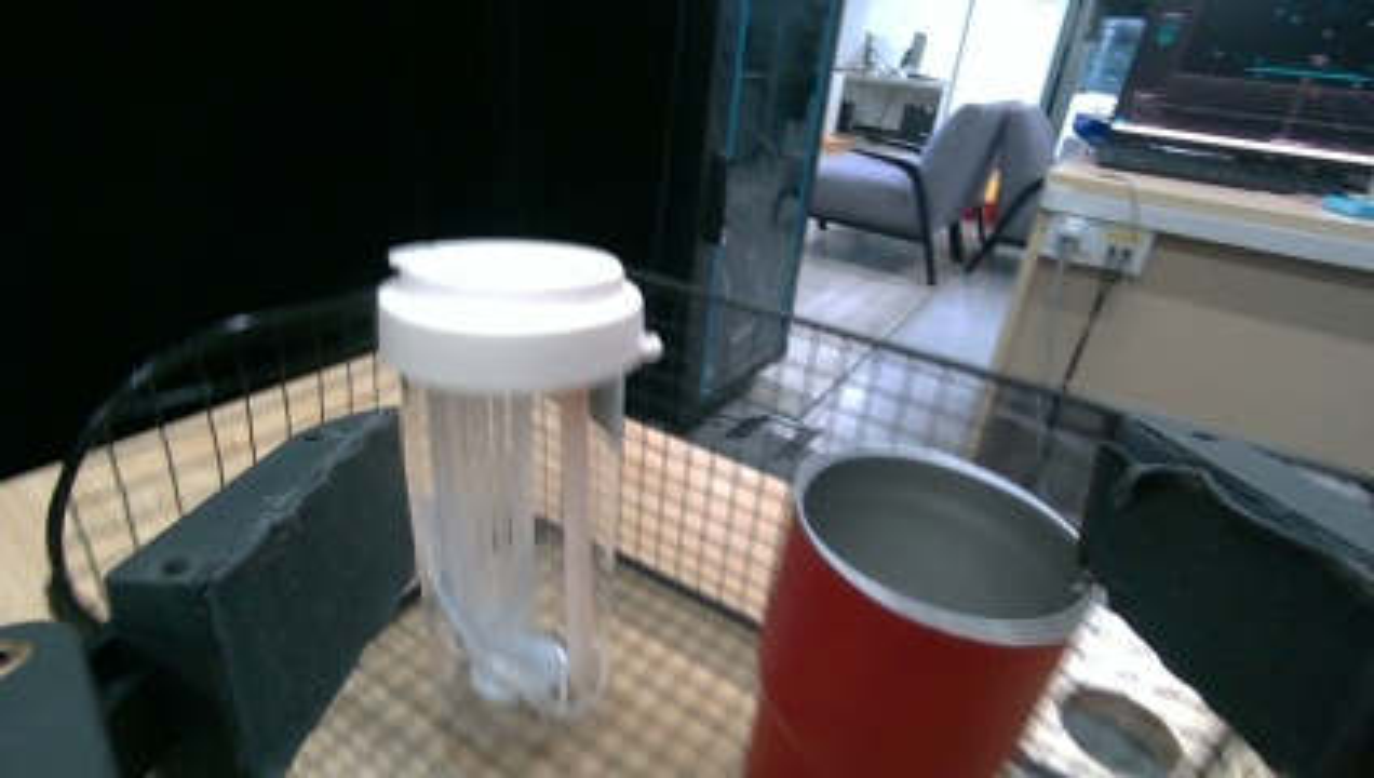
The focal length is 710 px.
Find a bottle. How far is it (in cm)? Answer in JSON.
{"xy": [503, 471], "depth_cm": 21.8}
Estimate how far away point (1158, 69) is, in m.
1.467
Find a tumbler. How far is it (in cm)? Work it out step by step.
Position in the image: (905, 646)
Opposite edges: (770, 605), (1066, 638)
Size in pixels = √((1066 - 770)² + (638 - 605)²) = 298 px
Real size ≈ 7.7 cm
Depth = focal length × real size / size in pixels = 710 × 7.7 / 298 = 18.3 cm
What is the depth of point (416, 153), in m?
1.299
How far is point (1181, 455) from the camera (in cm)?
7.4
